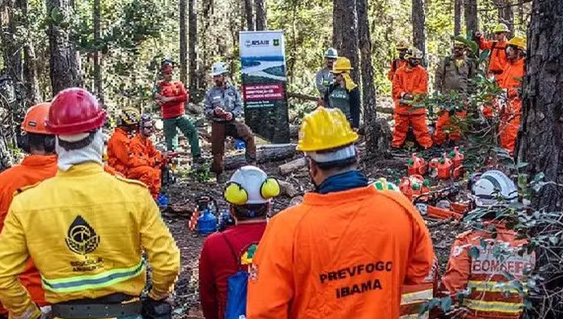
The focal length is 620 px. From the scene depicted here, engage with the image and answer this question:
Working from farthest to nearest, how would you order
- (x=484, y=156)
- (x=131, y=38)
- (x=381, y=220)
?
(x=131, y=38) > (x=484, y=156) > (x=381, y=220)

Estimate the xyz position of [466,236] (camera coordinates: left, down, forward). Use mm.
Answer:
(-1078, 450, 3629)

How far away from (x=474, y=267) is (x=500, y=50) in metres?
8.55

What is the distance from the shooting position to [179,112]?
1175 centimetres

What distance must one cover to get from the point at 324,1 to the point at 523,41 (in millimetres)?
14077

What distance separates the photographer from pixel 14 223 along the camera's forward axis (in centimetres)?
302

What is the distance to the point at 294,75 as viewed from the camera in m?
23.4

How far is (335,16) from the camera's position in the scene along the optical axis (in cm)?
1705

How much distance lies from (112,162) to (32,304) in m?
5.00

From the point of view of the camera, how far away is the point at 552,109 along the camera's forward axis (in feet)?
13.2

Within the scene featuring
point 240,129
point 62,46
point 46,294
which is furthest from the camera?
point 240,129

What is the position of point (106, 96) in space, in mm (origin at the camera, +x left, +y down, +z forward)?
(5364, -1937, 19027)

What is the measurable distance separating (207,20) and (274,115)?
1098cm

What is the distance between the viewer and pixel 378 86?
2287 cm

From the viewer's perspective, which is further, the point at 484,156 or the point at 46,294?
the point at 484,156

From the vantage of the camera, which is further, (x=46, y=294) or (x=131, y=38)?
(x=131, y=38)

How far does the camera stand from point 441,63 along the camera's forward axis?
12.1 metres

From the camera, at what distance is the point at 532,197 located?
404cm

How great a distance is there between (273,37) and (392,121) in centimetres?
378

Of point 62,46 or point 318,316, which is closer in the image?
point 318,316

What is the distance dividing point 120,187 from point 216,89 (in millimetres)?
8325

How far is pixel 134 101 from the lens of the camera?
62.9 ft

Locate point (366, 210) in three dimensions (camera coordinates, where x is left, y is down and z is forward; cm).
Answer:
(-36, 22, 262)
